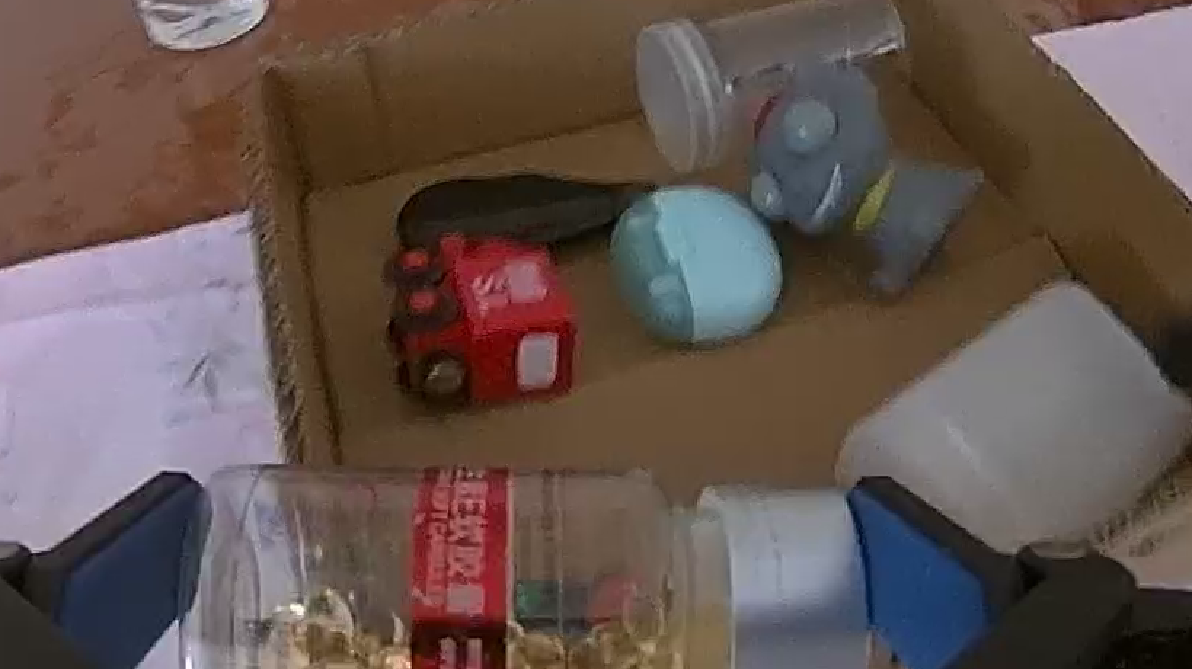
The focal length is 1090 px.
Input: The red toy width?
Output: That'd be about 5.1 cm.
